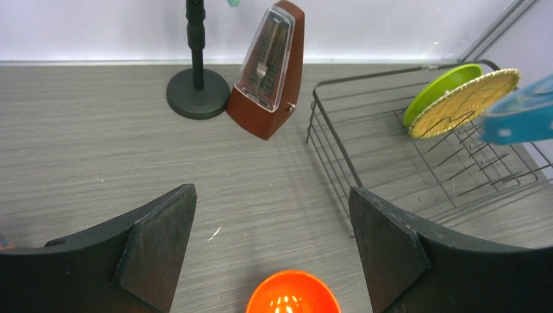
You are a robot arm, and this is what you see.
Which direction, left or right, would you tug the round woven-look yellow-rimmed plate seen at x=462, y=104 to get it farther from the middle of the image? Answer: Right
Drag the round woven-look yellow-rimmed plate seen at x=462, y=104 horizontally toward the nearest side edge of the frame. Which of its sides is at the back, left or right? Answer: Left
